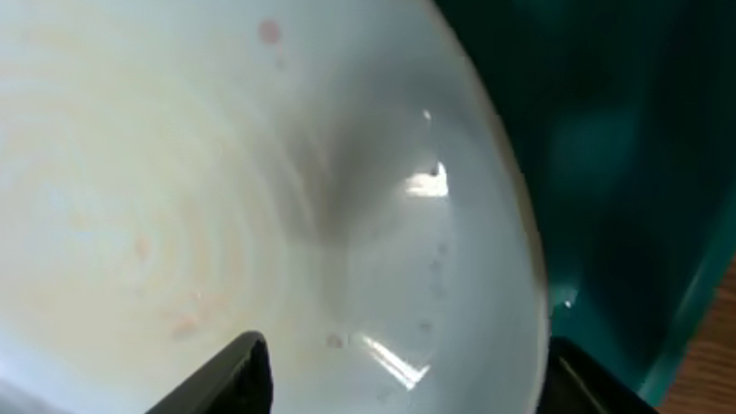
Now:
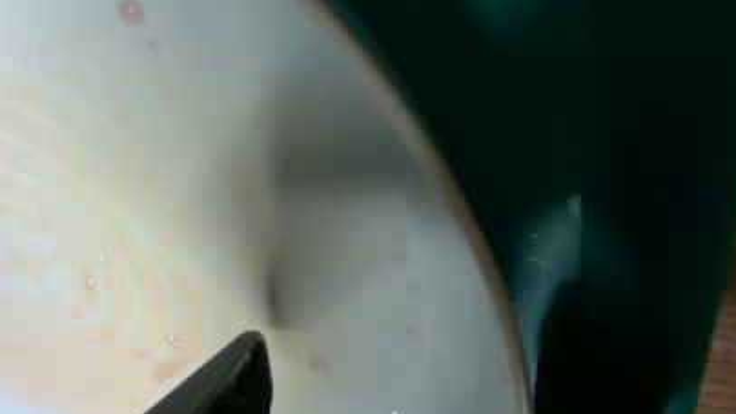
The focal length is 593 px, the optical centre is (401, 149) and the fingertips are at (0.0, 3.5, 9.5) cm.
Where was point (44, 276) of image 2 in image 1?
[96, 233]
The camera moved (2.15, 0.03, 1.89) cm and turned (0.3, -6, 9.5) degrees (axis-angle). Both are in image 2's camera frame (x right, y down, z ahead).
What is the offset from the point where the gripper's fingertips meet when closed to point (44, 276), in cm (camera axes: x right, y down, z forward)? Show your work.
In image 1: (96, 233)
Lens distortion: small
With the camera's turn undone = (96, 233) rotated by (-0.3, 6, -9.5) degrees = (187, 274)
Parallax in x = 187 - 44 = 143 px
Pixels from centre = 187 - 401 = -214 px
Depth = (focal length × move right - pixels from centre × move ahead) / parallax = (593 × 2.15 - (-214) × 1.89) / 143 = (1274.95 - (-404.46)) / 143 = 1679.41 / 143 = 11.7 cm
Right of the camera = (x - centre x) × depth / focal length = (44 - 401) × 11.7 / 593 = -7.0 cm
Down from the camera = (y - centre y) × depth / focal length = (276 - 149) × 11.7 / 593 = 2.5 cm
From the fingertips = (right, down, depth) - fingertips = (-7.0, 2.5, 11.7) - (0.0, 3.5, 9.5) = (-7.0, -1.0, 2.2) cm
Between the fingers? no
